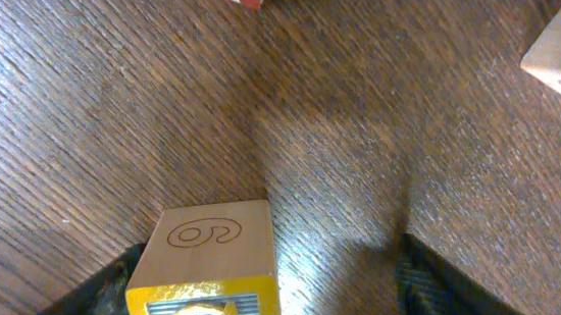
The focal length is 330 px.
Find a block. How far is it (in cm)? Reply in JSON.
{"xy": [202, 280], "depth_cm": 6.5}
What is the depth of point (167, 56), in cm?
8.1
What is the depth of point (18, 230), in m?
0.10
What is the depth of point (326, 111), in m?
0.09
